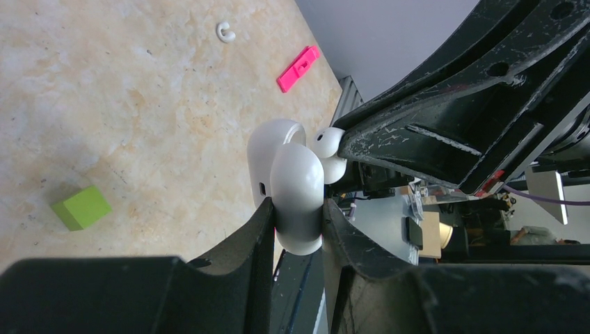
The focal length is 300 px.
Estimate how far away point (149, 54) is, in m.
0.321
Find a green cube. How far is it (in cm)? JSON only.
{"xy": [81, 210], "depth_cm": 22.5}
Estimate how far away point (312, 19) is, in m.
0.669
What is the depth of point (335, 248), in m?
0.093
